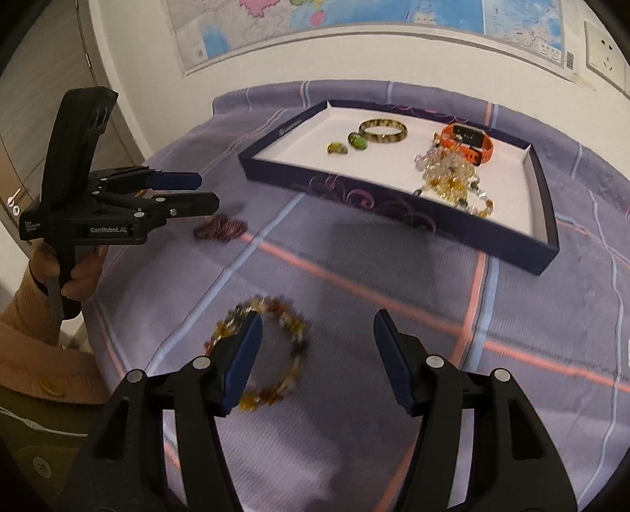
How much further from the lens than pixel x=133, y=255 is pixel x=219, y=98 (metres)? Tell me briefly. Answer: Pixel x=219, y=98 is farther from the camera than pixel x=133, y=255 by 0.31 m.
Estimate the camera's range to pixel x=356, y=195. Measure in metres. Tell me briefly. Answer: From where the picture was taken, pixel x=356, y=195 is about 0.18 m away.
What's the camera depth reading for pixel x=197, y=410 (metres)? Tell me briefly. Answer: Seen from the camera, pixel x=197, y=410 lies at a depth of 0.05 m.
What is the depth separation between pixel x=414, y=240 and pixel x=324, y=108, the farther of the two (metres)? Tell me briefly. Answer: The camera's distance to pixel x=324, y=108 is greater than its distance to pixel x=414, y=240 by 0.15 m.
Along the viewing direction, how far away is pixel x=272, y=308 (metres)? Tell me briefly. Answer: Pixel x=272, y=308 sits 0.15 m from the camera.
